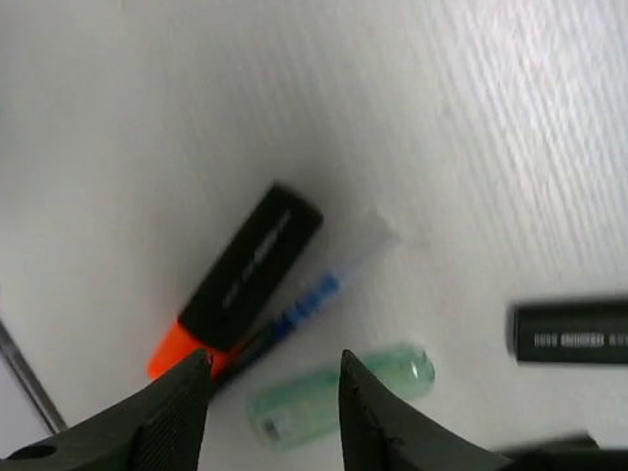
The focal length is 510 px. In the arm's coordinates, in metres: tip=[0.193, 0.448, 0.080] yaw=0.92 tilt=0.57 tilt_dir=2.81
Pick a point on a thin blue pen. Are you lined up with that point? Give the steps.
Thin blue pen: pixel (301, 311)
Going straight down, the gripper lands at: (310, 292)
Error right in the image ≈ -0.003 m
Error up in the image ≈ -0.007 m
Image right, in the arm's axes = (cos(yaw), sin(yaw)) = (cos(0.92), sin(0.92)) = (0.606, 0.796)
Image up, in the arm's axes = (-sin(yaw), cos(yaw)) = (-0.796, 0.606)
Move = error right · image right + error up · image up = -0.003 · (0.606, 0.796) + (-0.007) · (-0.796, 0.606) = (0.004, -0.007) m
Goal = tip + move = (0.193, 0.448) + (0.004, -0.007) = (0.197, 0.441) m
Distance to move = √(0.004² + (-0.007)²) = 0.008 m
Lined up (within 0.02 m)? 0.008 < 0.02, so yes
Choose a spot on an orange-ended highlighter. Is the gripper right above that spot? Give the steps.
Orange-ended highlighter: pixel (236, 281)
Going straight down, the gripper lands at: (310, 292)
Error right in the image ≈ -0.028 m
Error up in the image ≈ 0.007 m
Image right, in the arm's axes = (cos(yaw), sin(yaw)) = (cos(0.92), sin(0.92)) = (0.606, 0.796)
Image up, in the arm's axes = (-sin(yaw), cos(yaw)) = (-0.796, 0.606)
Move = error right · image right + error up · image up = -0.028 · (0.606, 0.796) + 0.007 · (-0.796, 0.606) = (-0.023, -0.018) m
Goal = tip + move = (0.193, 0.448) + (-0.023, -0.018) = (0.170, 0.430) m
Distance to move = √((-0.023)² + (-0.018)²) = 0.029 m
Lined up (within 0.02 m)? 0.029 ≥ 0.02, so no
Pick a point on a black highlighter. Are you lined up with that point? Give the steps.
Black highlighter: pixel (611, 328)
Going straight down, the gripper lands at: (310, 292)
Error right in the image ≈ 0.111 m
Error up in the image ≈ -0.001 m
Image right, in the arm's axes = (cos(yaw), sin(yaw)) = (cos(0.92), sin(0.92)) = (0.606, 0.796)
Image up, in the arm's axes = (-sin(yaw), cos(yaw)) = (-0.796, 0.606)
Move = error right · image right + error up · image up = 0.111 · (0.606, 0.796) + (-0.001) · (-0.796, 0.606) = (0.068, 0.088) m
Goal = tip + move = (0.193, 0.448) + (0.068, 0.088) = (0.261, 0.536) m
Distance to move = √(0.068² + 0.088²) = 0.111 m
Lined up (within 0.02 m)? 0.111 ≥ 0.02, so no
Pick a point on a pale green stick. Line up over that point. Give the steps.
Pale green stick: pixel (306, 405)
Going straight down, the gripper lands at: (310, 292)
Error right in the image ≈ -0.002 m
Error up in the image ≈ -0.055 m
Image right, in the arm's axes = (cos(yaw), sin(yaw)) = (cos(0.92), sin(0.92)) = (0.606, 0.796)
Image up, in the arm's axes = (-sin(yaw), cos(yaw)) = (-0.796, 0.606)
Move = error right · image right + error up · image up = -0.002 · (0.606, 0.796) + (-0.055) · (-0.796, 0.606) = (0.043, -0.035) m
Goal = tip + move = (0.193, 0.448) + (0.043, -0.035) = (0.236, 0.413) m
Distance to move = √(0.043² + (-0.035)²) = 0.055 m
Lined up already (within 0.02 m)? 0.055 ≥ 0.02, so no
